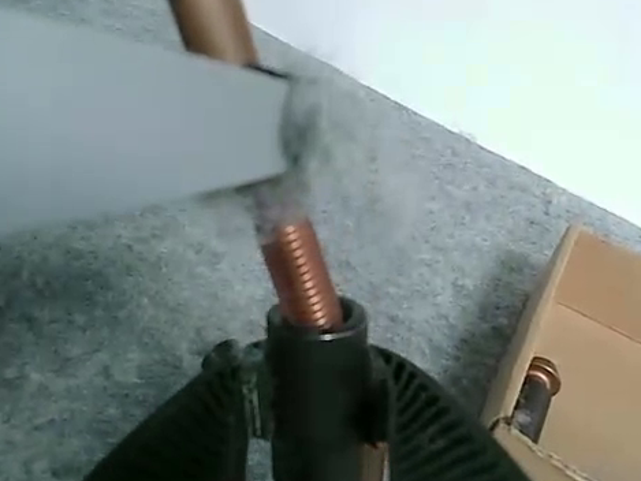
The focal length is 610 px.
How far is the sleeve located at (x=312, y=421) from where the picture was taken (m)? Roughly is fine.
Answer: Maybe 0.11m.
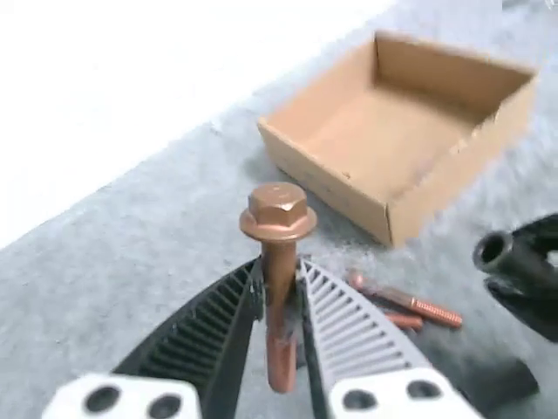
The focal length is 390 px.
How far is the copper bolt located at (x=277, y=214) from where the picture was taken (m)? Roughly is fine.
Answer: Maybe 0.10m.
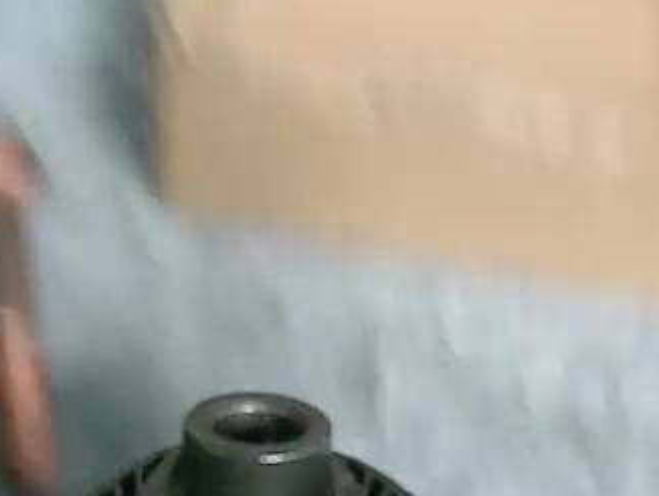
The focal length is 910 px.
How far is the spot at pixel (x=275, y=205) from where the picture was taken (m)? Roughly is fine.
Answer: Maybe 0.19m.
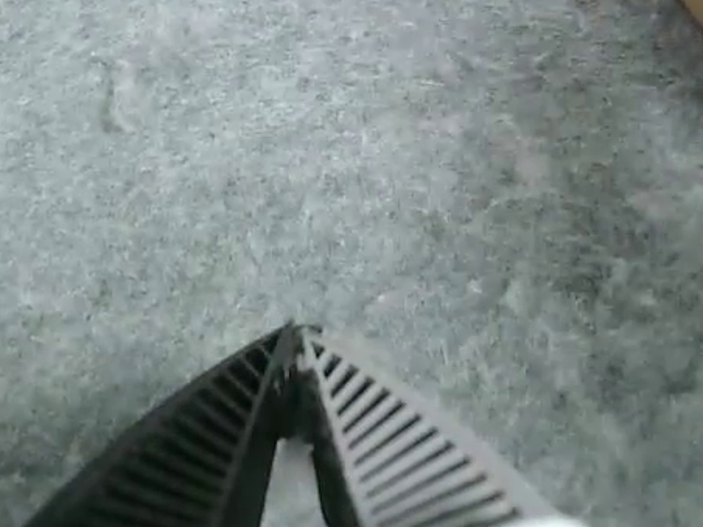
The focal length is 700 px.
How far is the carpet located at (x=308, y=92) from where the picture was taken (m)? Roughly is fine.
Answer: Maybe 0.27m.
